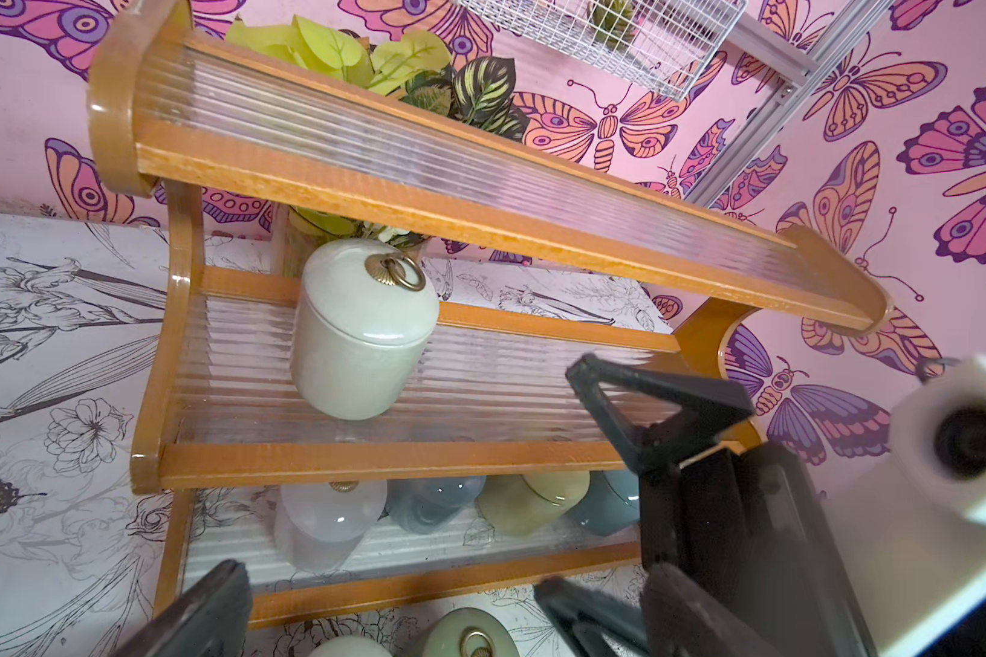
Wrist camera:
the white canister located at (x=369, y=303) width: 2.7 inches.
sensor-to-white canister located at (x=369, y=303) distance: 7.8 inches.
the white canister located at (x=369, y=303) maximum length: 3.8 inches.
